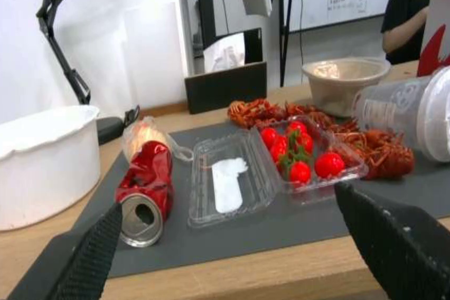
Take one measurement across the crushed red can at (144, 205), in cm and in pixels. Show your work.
Actual size ≈ 13.0 cm
Edges: (144, 143), (144, 246)
Size in the image = 246 − 143 = 103 px
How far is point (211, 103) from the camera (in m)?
0.745
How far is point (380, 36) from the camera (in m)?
2.754
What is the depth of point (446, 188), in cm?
28.2
